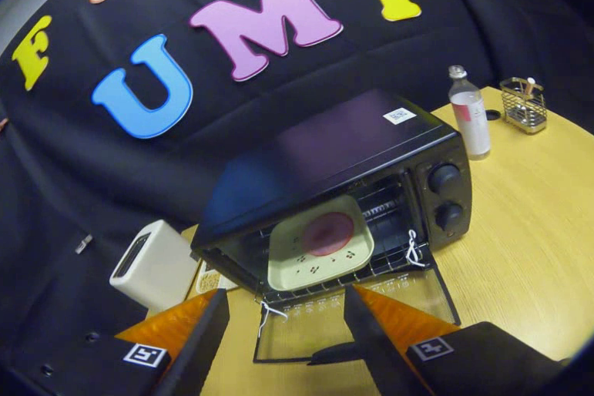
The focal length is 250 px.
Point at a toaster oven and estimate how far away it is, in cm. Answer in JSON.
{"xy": [351, 172], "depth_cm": 23.5}
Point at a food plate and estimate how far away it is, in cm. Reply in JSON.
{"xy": [320, 242], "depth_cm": 33.0}
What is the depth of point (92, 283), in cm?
61.1
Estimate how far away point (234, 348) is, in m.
0.33
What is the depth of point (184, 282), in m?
0.50
